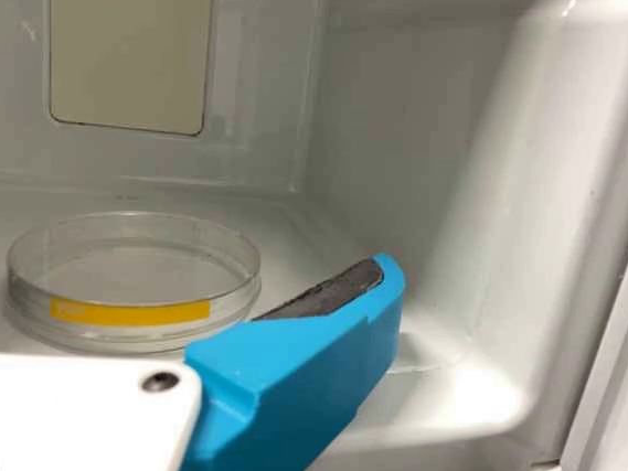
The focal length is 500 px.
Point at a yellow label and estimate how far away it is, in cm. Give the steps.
Pixel: (67, 310)
Edges: (51, 310), (208, 314)
Size in the image = sqrt((208 - 51)**2 + (314 - 310)**2) = 157 px
Real size ~ 4.6 cm
Depth = focal length * real size / size in the image = 500 * 4.6 / 157 = 14.6 cm
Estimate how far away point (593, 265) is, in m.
0.136
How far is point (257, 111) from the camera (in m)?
0.345
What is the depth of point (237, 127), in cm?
34.5
